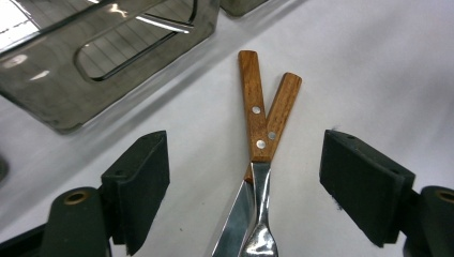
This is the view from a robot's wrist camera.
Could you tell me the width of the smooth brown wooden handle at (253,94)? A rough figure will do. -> 15mm
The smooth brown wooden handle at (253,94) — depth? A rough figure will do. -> 171mm
